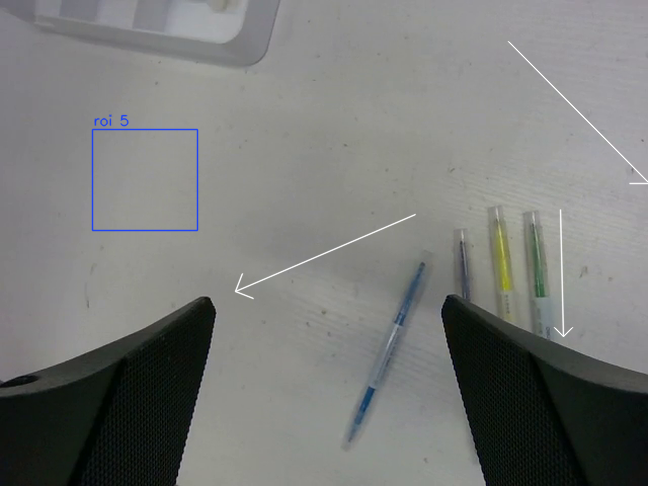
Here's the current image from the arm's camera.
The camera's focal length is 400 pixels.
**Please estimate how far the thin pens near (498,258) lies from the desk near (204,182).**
About 230 mm.

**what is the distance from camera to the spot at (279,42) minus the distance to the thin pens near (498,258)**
About 49 mm further away.

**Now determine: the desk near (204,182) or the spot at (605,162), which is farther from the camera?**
The desk near (204,182).

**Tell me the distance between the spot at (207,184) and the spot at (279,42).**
Looks like 124 mm.

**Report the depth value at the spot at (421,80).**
It's roughly 268 mm from the lens.

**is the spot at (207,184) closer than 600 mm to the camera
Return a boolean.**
True

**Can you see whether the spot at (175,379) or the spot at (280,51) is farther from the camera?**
The spot at (280,51) sits farther back.

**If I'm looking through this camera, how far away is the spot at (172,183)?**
It's roughly 333 mm from the lens.

